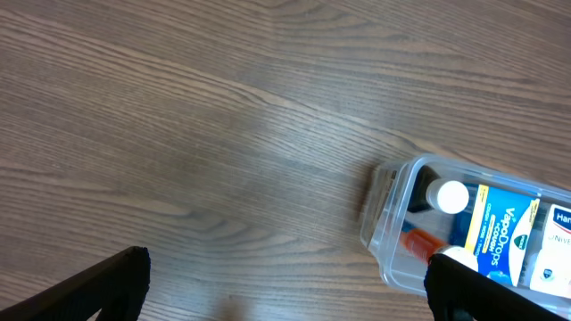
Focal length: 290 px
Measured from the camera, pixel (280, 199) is 36 cm away.
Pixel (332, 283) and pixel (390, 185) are 16 cm apart.
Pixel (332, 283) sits 37 cm from the camera.
